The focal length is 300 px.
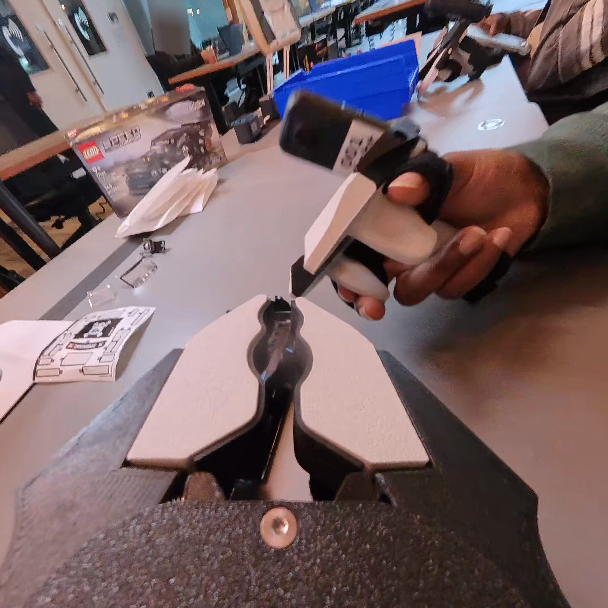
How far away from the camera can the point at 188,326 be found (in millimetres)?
307

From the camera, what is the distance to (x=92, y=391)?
267 mm

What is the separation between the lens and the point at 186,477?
0.188ft

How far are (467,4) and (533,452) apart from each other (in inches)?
34.22

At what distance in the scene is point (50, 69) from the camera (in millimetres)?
3919

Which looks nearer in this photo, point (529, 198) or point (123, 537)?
point (123, 537)

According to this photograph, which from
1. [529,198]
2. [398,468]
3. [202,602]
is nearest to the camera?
[202,602]

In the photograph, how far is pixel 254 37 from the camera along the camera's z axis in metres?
0.929

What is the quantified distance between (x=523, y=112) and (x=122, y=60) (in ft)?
21.532

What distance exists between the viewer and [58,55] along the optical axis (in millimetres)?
4014

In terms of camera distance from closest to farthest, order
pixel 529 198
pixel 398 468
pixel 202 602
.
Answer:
pixel 202 602 < pixel 398 468 < pixel 529 198

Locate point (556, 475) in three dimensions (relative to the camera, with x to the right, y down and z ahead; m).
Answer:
(0.130, 0.091, 0.160)

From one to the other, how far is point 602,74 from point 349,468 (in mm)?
1053

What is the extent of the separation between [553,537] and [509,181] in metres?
0.197

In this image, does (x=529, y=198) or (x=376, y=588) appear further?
(x=529, y=198)

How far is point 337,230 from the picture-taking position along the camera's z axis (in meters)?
0.143

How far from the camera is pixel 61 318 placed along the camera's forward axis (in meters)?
0.371

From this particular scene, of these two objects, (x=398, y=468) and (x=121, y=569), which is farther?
(x=398, y=468)

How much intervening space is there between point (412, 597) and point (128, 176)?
69.7 centimetres

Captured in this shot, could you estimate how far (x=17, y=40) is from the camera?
11.807 feet

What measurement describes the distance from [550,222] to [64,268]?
0.634 metres

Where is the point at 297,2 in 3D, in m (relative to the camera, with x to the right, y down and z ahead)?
(-0.131, -4.069, 4.357)

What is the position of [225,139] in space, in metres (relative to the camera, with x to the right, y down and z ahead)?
(-0.243, -0.485, 0.912)
